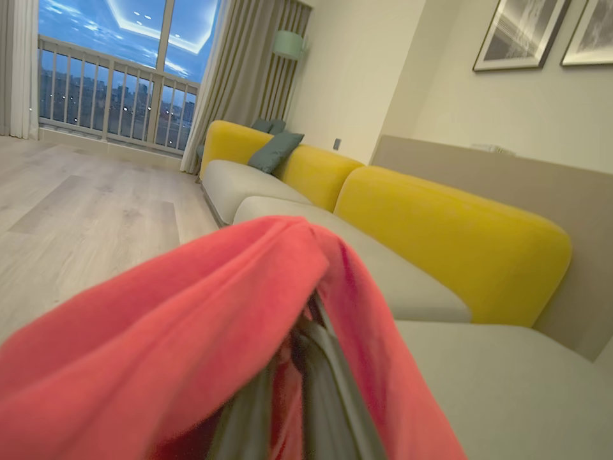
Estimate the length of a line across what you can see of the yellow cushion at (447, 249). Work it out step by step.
Physical size ≈ 115.6 cm
Edge pixels: (334, 211), (557, 286)
Apparent size = √((557 - 334)² + (286 - 211)²) = 235 px
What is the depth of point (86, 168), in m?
2.753
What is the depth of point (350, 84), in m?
2.803
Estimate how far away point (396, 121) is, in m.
2.370
